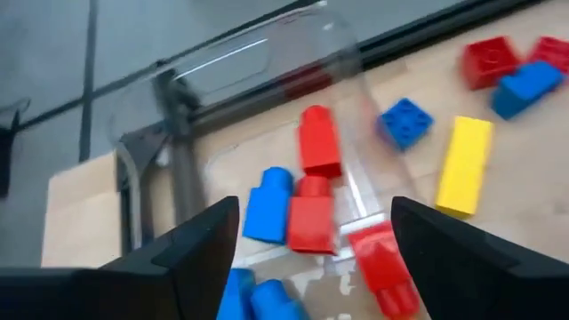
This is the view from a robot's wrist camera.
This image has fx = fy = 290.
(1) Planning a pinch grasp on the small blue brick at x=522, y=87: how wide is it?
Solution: A gripper closing on the small blue brick at x=522, y=87 needs an opening of about 2.3 centimetres.
